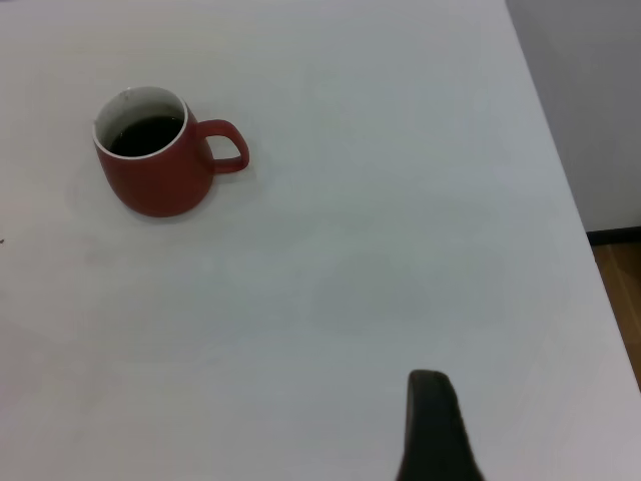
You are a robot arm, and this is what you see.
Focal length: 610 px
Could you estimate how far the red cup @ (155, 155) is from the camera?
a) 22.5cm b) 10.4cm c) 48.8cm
c) 48.8cm
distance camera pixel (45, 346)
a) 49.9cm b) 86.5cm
a) 49.9cm
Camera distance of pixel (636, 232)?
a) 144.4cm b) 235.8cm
a) 144.4cm
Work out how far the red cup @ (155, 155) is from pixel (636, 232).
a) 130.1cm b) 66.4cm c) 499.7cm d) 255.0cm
a) 130.1cm
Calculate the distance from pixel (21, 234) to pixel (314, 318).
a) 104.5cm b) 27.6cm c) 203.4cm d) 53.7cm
b) 27.6cm
